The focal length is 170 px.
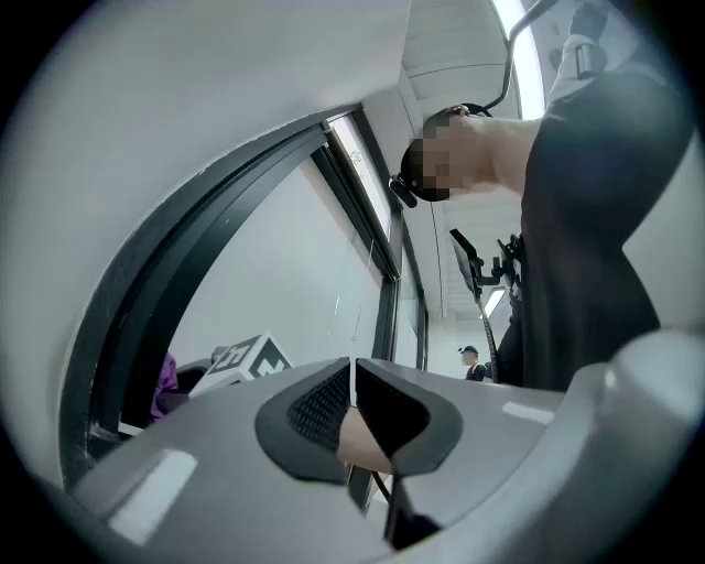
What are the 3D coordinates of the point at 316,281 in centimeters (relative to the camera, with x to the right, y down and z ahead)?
(-11.4, 0.1, 51.2)

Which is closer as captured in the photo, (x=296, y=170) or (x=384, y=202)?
(x=296, y=170)

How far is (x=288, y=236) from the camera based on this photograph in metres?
0.417

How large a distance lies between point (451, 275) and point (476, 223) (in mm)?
1046

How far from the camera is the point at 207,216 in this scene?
0.208 metres

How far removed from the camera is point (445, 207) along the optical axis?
1711mm

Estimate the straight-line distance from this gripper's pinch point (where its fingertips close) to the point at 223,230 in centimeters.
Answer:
29.7

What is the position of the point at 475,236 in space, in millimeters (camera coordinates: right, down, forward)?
(1641, -606, 1907)

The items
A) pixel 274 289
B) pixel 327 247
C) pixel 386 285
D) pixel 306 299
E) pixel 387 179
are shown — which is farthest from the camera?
pixel 387 179

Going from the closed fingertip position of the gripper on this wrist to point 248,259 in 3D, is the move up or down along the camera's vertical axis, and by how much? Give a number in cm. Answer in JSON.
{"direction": "up", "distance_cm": 9.9}

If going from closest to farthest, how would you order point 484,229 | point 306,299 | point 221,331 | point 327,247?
point 221,331, point 306,299, point 327,247, point 484,229

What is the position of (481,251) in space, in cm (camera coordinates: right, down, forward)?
(189.0, -43.4, 207.2)

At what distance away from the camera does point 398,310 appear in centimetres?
101.0

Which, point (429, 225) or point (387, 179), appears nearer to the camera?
point (387, 179)

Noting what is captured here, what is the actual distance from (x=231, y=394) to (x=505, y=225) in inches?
103.87

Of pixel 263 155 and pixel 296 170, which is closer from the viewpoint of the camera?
pixel 263 155

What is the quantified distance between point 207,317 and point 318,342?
0.327 meters

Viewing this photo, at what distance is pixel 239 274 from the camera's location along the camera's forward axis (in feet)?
0.967

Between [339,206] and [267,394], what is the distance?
2.293ft

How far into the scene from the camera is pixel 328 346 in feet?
1.753

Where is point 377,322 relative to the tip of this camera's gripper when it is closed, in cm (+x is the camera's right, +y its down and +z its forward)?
(13.1, 18.5, 83.1)

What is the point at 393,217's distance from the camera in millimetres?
1452

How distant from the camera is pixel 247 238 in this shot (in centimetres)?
31.2

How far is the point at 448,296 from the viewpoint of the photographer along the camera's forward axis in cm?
309.4

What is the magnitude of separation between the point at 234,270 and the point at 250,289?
5.2cm

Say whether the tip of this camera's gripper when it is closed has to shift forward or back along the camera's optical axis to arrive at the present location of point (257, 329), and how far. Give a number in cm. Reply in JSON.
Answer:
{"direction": "forward", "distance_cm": 20.9}

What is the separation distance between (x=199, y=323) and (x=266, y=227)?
0.247 metres
